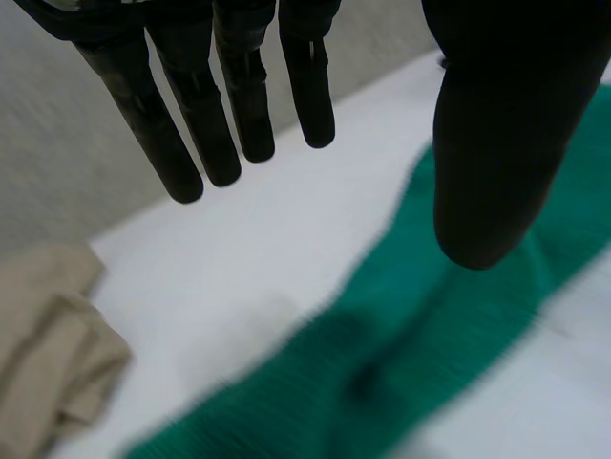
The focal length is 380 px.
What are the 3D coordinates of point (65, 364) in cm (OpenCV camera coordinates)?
(-18.7, 10.2, 28.8)

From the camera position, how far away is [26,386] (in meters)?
0.270

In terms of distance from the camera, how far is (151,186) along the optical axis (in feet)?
1.865

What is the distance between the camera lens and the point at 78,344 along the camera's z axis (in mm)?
298

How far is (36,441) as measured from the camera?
0.869 ft

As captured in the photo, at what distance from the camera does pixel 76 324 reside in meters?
0.303

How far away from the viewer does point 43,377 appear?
277 millimetres

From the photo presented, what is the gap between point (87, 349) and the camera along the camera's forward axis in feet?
0.994

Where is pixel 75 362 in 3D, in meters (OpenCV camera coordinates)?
(-0.182, 0.103, 0.294)

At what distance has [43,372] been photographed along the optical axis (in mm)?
278

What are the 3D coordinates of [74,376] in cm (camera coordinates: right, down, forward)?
(-18.0, 11.2, 28.9)

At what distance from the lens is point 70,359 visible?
0.956ft
